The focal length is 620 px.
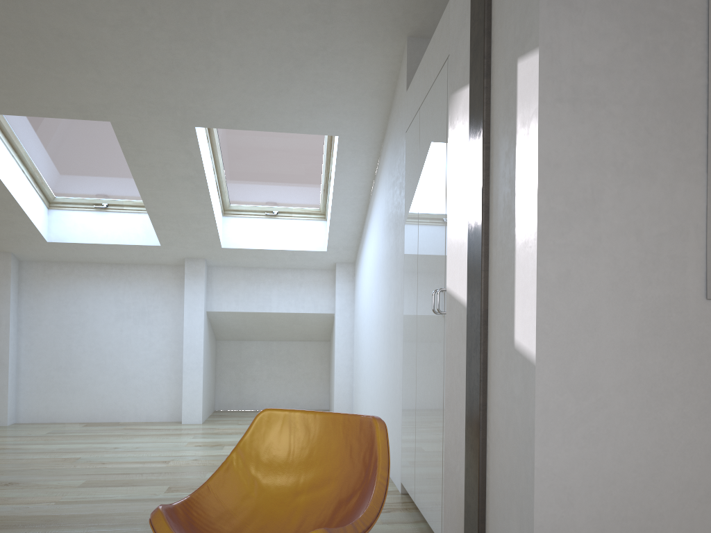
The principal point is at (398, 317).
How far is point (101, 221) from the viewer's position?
604 cm

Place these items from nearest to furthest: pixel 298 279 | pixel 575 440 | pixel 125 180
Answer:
1. pixel 575 440
2. pixel 125 180
3. pixel 298 279

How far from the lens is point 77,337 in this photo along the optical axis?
636cm

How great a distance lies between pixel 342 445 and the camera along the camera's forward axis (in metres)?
2.21

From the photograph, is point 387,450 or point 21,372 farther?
point 21,372

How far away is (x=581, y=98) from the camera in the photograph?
1321 millimetres

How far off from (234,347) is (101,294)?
5.34 ft

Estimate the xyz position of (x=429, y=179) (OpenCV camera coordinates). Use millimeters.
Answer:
(158, -700, 3118)

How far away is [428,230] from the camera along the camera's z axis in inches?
123

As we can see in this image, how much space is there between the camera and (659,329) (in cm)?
134

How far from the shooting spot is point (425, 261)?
10.5 ft

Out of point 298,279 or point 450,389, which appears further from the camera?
point 298,279

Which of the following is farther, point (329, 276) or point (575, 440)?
point (329, 276)

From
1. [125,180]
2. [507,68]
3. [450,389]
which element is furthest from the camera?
[125,180]

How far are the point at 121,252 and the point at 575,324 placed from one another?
19.3ft

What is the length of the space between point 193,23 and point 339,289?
3340mm

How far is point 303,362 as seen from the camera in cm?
756

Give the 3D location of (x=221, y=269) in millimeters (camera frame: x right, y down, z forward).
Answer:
(-1889, -514, 6603)

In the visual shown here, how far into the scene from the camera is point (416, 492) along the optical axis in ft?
10.8

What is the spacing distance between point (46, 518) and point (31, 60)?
280cm

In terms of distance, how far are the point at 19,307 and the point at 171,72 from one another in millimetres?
3599

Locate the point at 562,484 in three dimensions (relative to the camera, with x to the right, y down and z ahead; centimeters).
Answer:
(35, 35, 130)

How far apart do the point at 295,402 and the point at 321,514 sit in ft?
18.2
